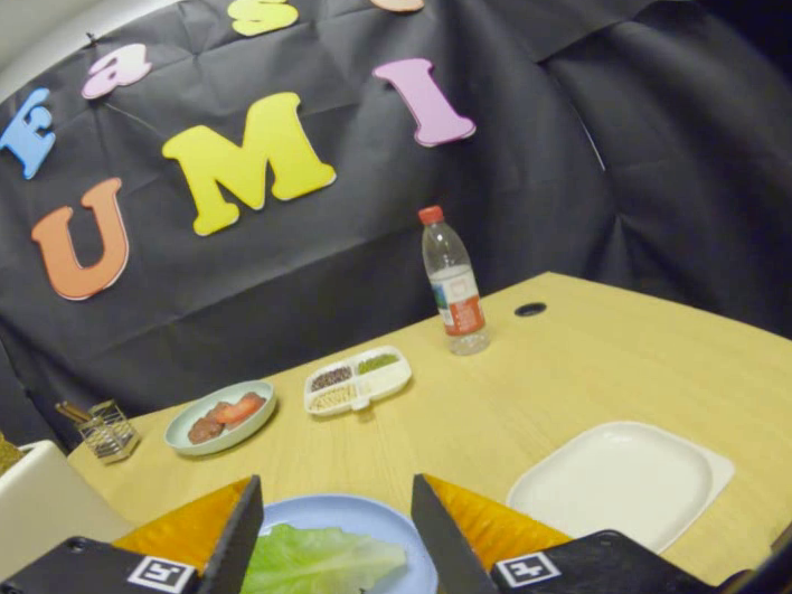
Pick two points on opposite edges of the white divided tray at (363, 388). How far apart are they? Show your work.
Physical span ~ 16.7 cm
Edge pixels: (304, 403), (407, 361)
Span in pixels = sqrt((407 - 304)**2 + (403 - 361)**2) = 111 px
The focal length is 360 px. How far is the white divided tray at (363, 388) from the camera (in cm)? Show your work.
Distance from the camera = focal length * physical span / span in pixels = 360 * 16.7 / 111 = 54.2 cm
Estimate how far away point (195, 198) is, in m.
0.757
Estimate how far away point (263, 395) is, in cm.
58.2
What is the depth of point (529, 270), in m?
0.856
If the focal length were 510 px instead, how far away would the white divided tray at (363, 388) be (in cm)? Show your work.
Distance from the camera = focal length * physical span / span in pixels = 510 * 16.7 / 111 = 76.7 cm
